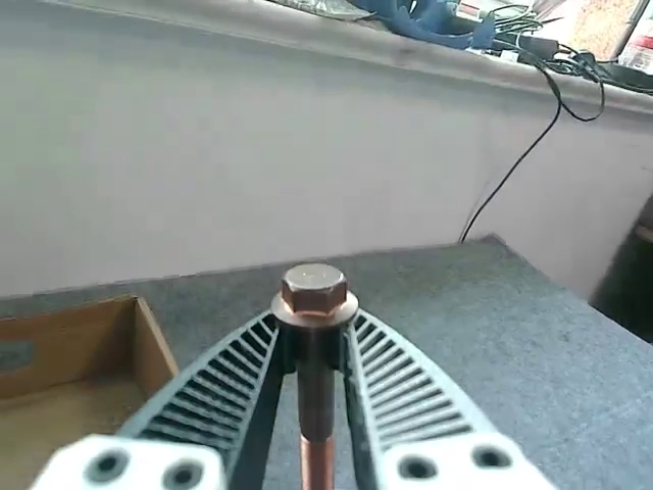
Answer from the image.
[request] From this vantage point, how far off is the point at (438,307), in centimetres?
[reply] Around 53.0 centimetres.
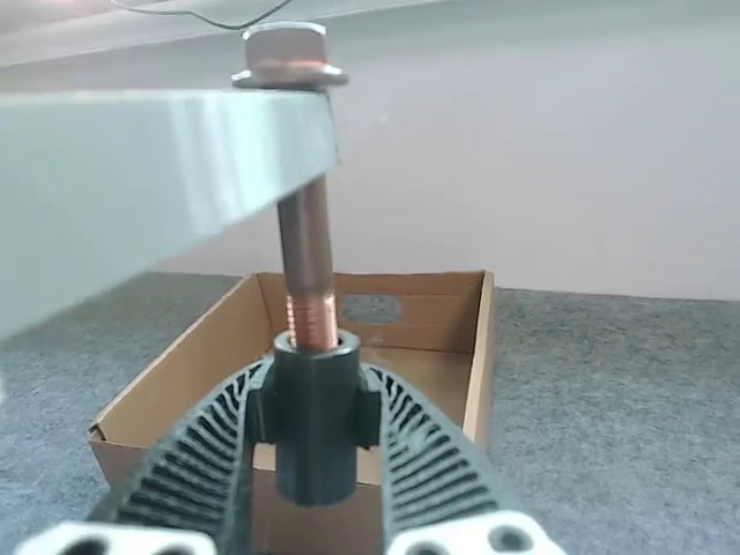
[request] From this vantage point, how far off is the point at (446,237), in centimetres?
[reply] Around 47.0 centimetres.
